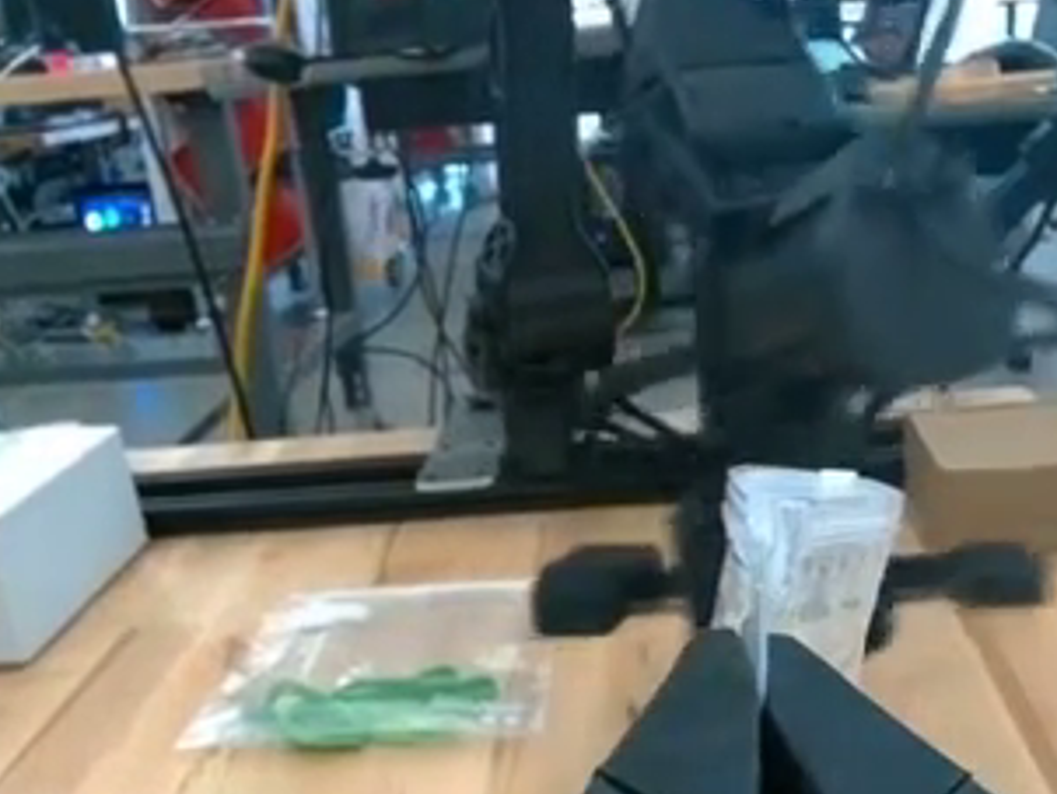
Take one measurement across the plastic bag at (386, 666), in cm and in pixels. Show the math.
Physical size ≈ 15.9 cm
Opposite edges: (229, 675), (543, 658)
Size in pixels = √((543 - 229)² + (675 - 658)²) = 314 px
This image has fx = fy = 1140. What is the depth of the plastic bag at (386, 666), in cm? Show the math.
Distance from the camera = focal length × physical size / size in pixels = 1140 × 15.9 / 314 = 57.7 cm
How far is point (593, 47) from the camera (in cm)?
63.5
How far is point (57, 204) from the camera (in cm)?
375.0
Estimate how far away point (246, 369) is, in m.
1.184
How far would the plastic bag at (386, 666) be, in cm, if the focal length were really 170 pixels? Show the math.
Distance from the camera = focal length × physical size / size in pixels = 170 × 15.9 / 314 = 8.6 cm
